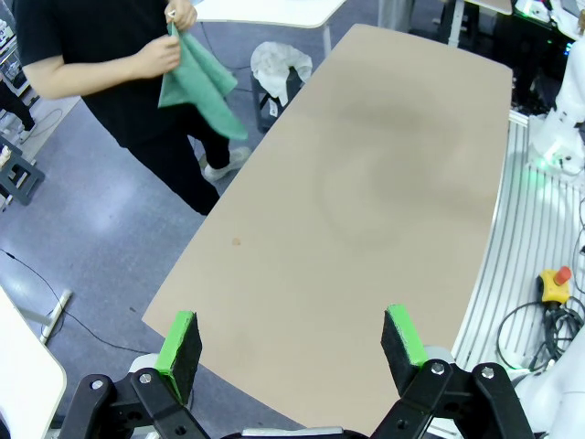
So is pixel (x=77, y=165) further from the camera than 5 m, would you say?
Nope.

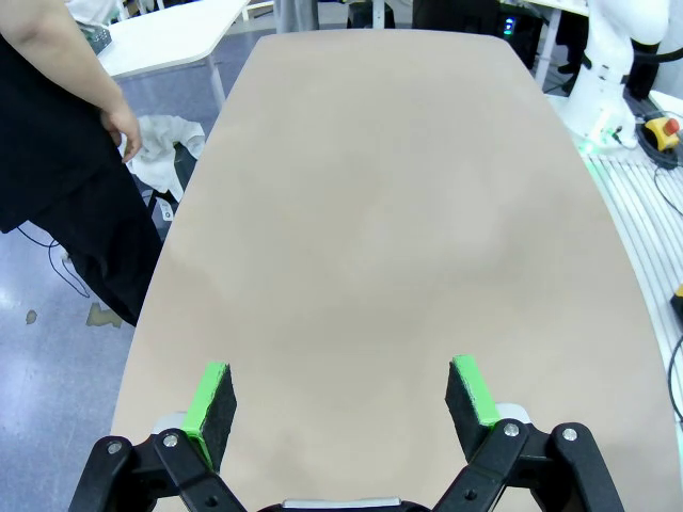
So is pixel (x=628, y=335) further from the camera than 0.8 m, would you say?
Nope.

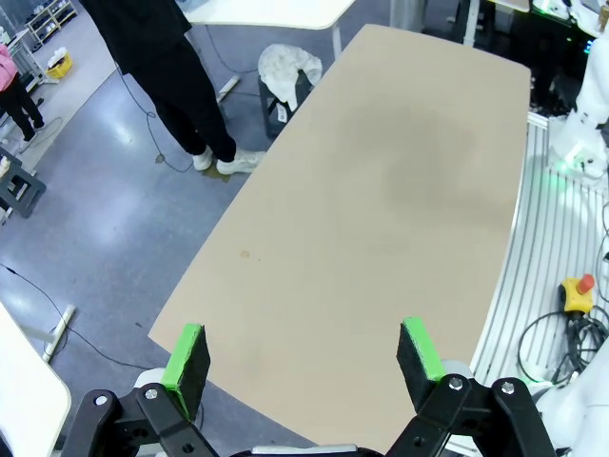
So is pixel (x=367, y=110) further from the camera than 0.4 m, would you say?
Yep.

